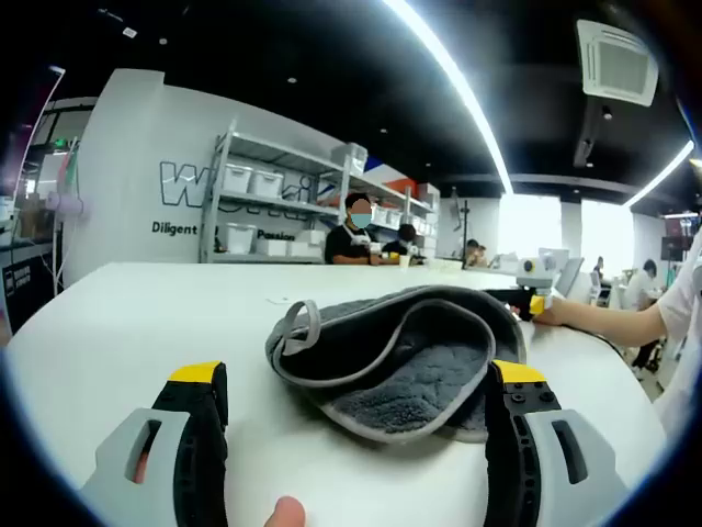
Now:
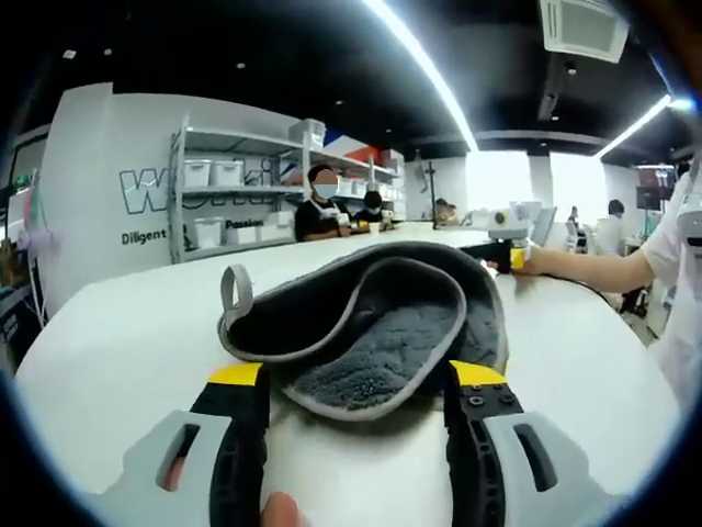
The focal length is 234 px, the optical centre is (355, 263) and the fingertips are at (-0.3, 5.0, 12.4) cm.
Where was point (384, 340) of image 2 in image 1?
[423, 375]
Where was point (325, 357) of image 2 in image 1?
[366, 383]
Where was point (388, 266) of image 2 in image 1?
[430, 306]
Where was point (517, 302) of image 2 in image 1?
[534, 349]
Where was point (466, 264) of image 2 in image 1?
[499, 311]
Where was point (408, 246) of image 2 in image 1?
[450, 291]
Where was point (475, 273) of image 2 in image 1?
[505, 321]
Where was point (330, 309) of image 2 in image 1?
[375, 341]
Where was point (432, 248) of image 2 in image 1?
[471, 295]
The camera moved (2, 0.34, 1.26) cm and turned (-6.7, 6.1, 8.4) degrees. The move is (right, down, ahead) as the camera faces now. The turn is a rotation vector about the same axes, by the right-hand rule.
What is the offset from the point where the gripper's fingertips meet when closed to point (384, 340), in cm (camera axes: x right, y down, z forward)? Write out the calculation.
Match in image 1: (423, 375)
Lens distortion: too large to triangulate
Estimated depth ≈ 13.1 cm
Right of the camera ≈ 1.7 cm
Down from the camera ≈ 4.5 cm
Offset = (right, down, depth) - fingertips = (1.7, 4.5, 13.1) - (-0.3, 5.0, 12.4) = (2.0, -0.5, 0.7) cm
Would the fingertips close on that exact spot? maybe
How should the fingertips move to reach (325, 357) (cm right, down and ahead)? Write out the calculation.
Match in image 1: (366, 383)
Lens distortion: too large to triangulate
Estimated depth ≈ 13.1 cm
Right of the camera ≈ -1.8 cm
Down from the camera ≈ 5.6 cm
Offset = (right, down, depth) - fingertips = (-1.8, 5.6, 13.1) - (-0.3, 5.0, 12.4) = (-1.5, 0.6, 0.7) cm
Would the fingertips close on that exact spot? maybe
